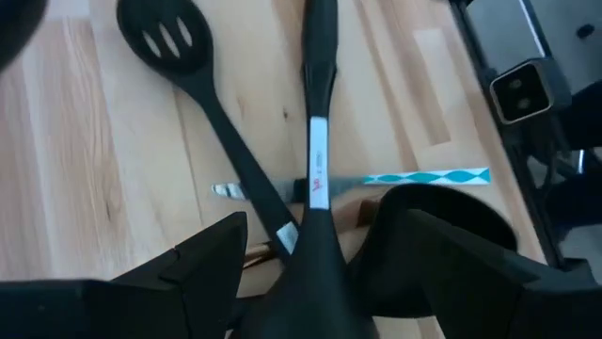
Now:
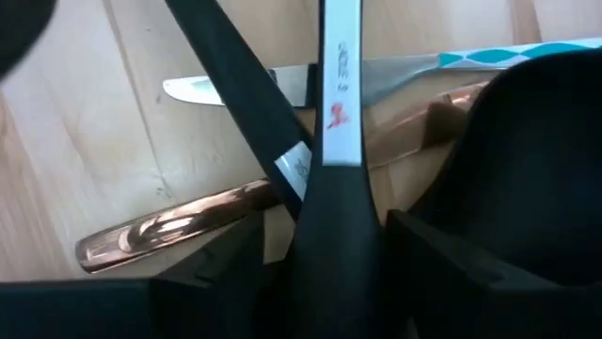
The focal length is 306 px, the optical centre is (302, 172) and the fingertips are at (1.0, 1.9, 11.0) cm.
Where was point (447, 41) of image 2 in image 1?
[367, 169]
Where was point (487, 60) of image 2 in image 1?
[388, 180]
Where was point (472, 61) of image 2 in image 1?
[380, 181]
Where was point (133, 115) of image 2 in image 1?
[193, 204]
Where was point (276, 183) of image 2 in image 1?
[275, 244]
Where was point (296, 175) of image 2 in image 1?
[288, 241]
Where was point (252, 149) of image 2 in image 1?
[262, 223]
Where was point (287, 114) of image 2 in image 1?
[282, 206]
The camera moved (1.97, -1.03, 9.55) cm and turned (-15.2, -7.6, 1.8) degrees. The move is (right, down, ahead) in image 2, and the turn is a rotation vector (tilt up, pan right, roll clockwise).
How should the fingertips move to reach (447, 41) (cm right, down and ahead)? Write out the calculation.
In image 1: (367, 169)
Lens distortion: small
Without the rotation = (367, 169) rotated by (15.2, 7.6, -1.8) degrees = (413, 81)
Parallax in y = 81 - 41 = 40 px
Pixels from centre = 81 - 172 = -91 px
Depth = (focal length * move down - pixels from centre * move ahead) / parallax = (306 * (-1.03) - (-91) * 9.55) / 40 = (-315.18 - (-869.05)) / 40 = 553.87 / 40 = 13.8 cm
Right of the camera = (x - centre x) * depth / focal length = (447 - 302) * 13.8 / 306 = 6.5 cm
Down from the camera = (y - centre y) * depth / focal length = (41 - 172) * 13.8 / 306 = -5.9 cm
From the fingertips = (right, down, depth) - fingertips = (6.5, -5.9, 13.8) - (1.0, 1.9, 11.0) = (5.5, -7.8, 2.8) cm
Between the fingers? no
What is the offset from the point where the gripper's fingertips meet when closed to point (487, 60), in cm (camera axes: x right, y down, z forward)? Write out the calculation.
In image 1: (388, 180)
Lens distortion: small
Without the rotation = (388, 180) rotated by (15.2, 7.6, -1.8) degrees = (436, 92)
Parallax in x = 436 - 487 = -51 px
Pixels from centre = 436 - 302 = 134 px
Depth = (focal length * move right - pixels from centre * move ahead) / parallax = (306 * 1.97 - 134 * 9.55) / (-51) = (602.82 - 1279.7) / (-51) = -676.88 / (-51) = 13.3 cm
Right of the camera: about 8.2 cm
Down from the camera: about -4.9 cm
From the fingertips = (right, down, depth) - fingertips = (8.2, -4.9, 13.3) - (1.0, 1.9, 11.0) = (7.2, -6.8, 2.3) cm
Between the fingers? no
